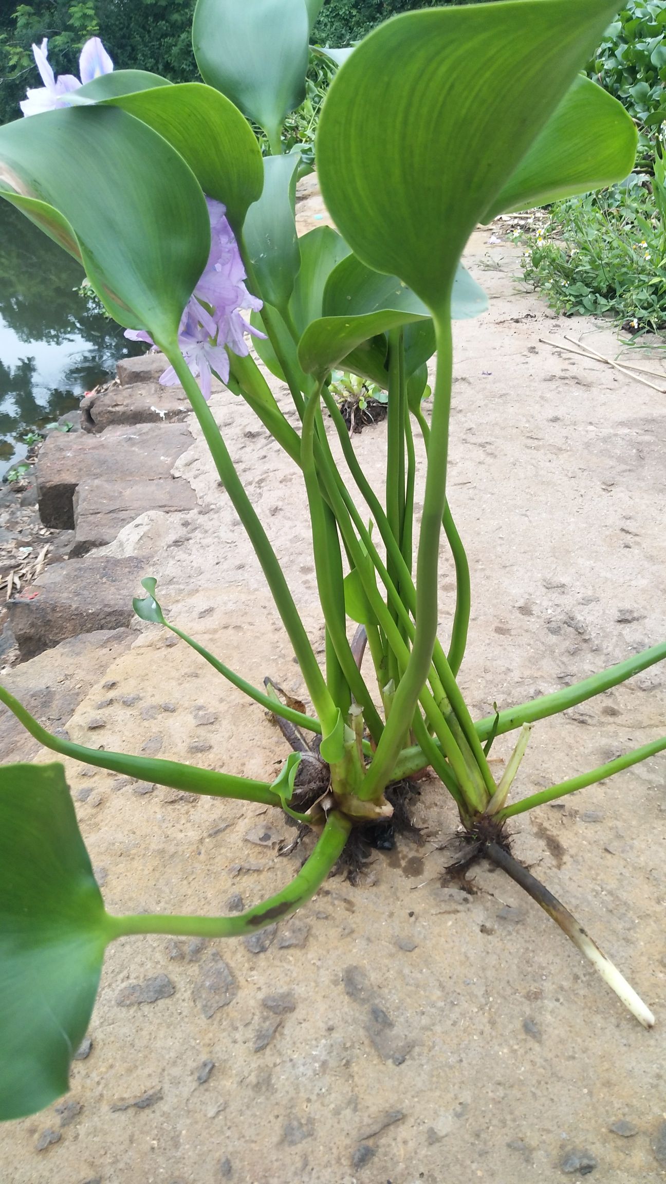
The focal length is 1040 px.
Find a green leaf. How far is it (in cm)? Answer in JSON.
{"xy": [205, 141], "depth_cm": 57.4}
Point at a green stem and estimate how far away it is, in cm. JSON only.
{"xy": [424, 575], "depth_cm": 56.9}
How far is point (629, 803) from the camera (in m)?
0.870
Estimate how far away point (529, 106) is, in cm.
45.1
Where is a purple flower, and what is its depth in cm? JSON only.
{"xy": [212, 312], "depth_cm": 63.5}
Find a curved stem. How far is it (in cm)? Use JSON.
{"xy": [257, 544], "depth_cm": 65.3}
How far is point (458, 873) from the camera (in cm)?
80.2
